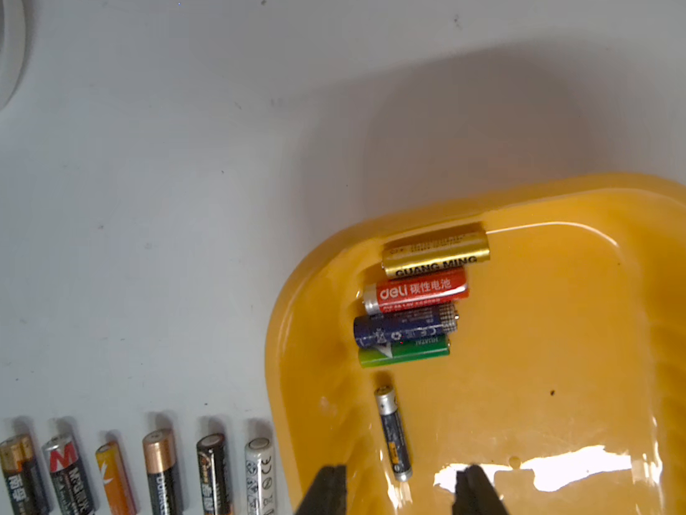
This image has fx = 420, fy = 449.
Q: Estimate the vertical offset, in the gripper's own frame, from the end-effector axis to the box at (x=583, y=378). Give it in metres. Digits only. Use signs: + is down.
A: 0.051
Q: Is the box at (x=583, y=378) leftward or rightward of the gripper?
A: right
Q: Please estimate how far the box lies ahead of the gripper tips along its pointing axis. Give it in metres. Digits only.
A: 0.085
